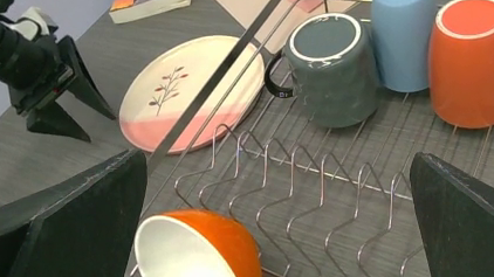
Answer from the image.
what's the camera-frame offset from the grey mug @ x=328, y=53 to the orange mug @ x=474, y=59 (left/right, up/down, forward/back)? Measure in centimeters. Right by 11.7 centimeters, then down by 1.1 centimeters, then back by 4.9 centimeters
When the adjoining light blue cup @ x=404, y=8 is moved to the grey mug @ x=328, y=53, does it go right or left in the photo? Left
Down or up in the picture: which way must the orange mug @ x=474, y=59 go to end up at the adjoining light blue cup @ x=404, y=8? Up
